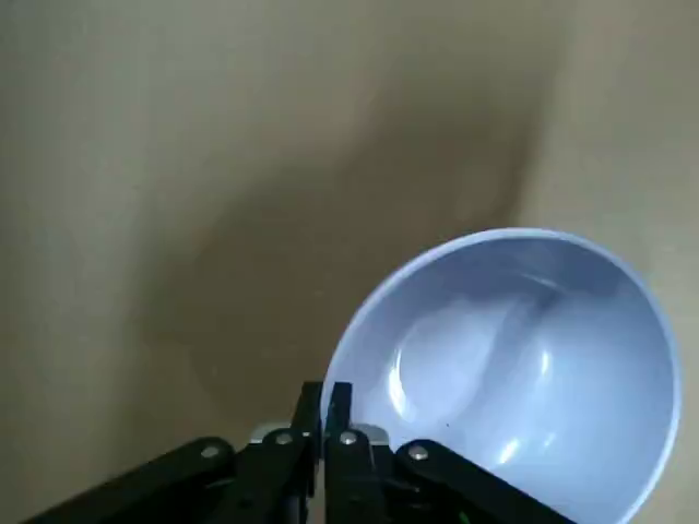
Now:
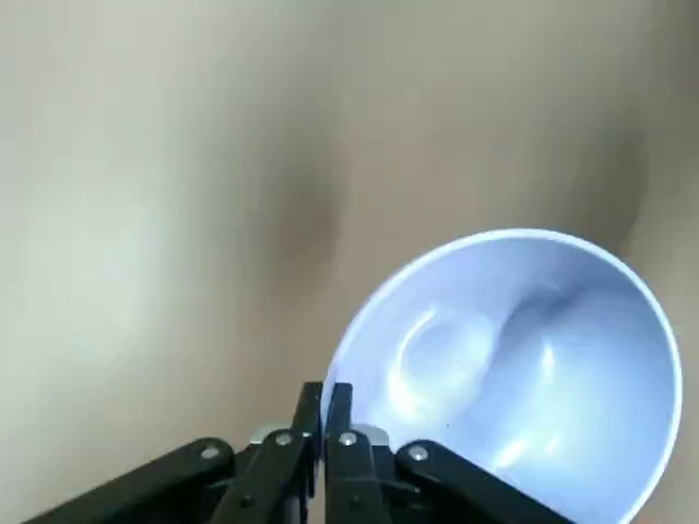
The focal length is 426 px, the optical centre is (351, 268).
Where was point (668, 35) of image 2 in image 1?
out of view
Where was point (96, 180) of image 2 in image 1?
out of view
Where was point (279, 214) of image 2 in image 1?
out of view
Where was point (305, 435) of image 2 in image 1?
on the gripper
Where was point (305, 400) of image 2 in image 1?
on the gripper
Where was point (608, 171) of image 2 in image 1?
out of view
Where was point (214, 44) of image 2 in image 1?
out of view
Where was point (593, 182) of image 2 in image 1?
out of view
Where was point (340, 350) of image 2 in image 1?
moved
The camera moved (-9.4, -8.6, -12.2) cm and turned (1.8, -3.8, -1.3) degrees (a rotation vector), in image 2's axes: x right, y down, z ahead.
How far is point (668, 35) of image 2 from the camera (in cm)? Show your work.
Match in image 1: out of view, so can't triangulate
Depth ≈ 28.5 cm
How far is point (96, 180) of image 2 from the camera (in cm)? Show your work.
Match in image 1: out of view, so can't triangulate
Depth ≈ 27.1 cm
